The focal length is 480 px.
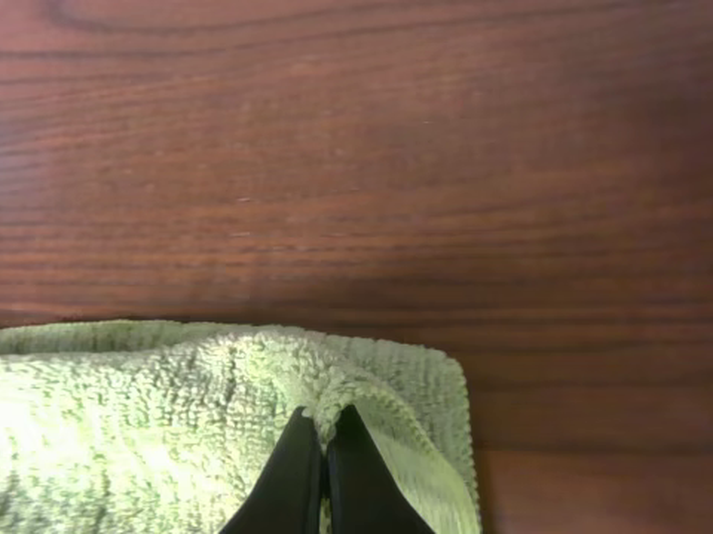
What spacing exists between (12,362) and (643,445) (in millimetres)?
198

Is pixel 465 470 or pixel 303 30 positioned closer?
pixel 465 470

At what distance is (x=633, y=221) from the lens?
14.8 cm

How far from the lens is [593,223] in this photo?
0.493 ft

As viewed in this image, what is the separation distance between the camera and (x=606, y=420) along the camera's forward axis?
137 mm

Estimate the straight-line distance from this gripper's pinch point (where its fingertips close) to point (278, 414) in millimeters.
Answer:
42

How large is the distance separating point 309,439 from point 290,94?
0.466ft

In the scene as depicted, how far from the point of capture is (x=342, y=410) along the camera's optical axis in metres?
0.089

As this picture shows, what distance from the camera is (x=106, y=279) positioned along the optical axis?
176 millimetres

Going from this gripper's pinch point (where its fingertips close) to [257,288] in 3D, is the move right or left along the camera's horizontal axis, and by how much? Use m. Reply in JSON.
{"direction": "left", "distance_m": 0.026}

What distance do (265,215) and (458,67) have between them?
0.086 metres

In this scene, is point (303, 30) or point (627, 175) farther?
point (303, 30)

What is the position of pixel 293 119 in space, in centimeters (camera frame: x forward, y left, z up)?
(18.0, 2.4, 5.6)

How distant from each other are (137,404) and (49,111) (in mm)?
147

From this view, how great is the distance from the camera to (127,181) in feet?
0.613

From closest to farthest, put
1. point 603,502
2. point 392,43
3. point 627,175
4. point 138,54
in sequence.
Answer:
point 603,502 → point 627,175 → point 392,43 → point 138,54

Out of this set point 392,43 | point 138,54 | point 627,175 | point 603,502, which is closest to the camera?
point 603,502

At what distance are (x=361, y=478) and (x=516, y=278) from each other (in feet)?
0.323

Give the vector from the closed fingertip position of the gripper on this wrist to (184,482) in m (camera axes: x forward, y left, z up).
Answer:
(0.043, 0.042, -0.029)

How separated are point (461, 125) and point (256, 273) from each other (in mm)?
86

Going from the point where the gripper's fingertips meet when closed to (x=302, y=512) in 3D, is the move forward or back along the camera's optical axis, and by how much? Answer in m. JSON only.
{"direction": "back", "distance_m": 0.034}

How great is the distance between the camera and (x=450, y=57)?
0.572 ft

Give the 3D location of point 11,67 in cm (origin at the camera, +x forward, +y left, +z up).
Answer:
(21.8, 16.8, 9.7)

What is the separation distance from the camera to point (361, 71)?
0.180m

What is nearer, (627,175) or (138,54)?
(627,175)

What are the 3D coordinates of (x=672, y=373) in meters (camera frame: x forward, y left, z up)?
(0.137, -0.085, -0.029)

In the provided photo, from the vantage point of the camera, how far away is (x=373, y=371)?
5.71 inches
